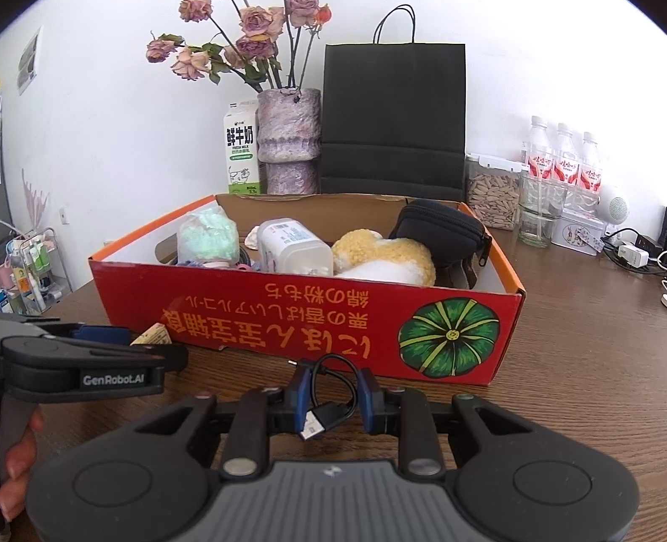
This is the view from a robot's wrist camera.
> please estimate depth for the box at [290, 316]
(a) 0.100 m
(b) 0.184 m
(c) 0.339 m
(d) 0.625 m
(b) 0.184 m
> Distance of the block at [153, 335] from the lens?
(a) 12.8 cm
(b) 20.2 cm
(b) 20.2 cm
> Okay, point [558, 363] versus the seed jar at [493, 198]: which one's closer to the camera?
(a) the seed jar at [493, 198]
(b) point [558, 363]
(b) point [558, 363]
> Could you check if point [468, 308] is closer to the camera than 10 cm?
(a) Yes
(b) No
(b) No
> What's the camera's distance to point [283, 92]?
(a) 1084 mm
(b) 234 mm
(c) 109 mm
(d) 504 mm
(d) 504 mm
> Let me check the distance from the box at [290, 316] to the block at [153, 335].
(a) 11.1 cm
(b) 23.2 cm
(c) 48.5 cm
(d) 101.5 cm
(a) 11.1 cm
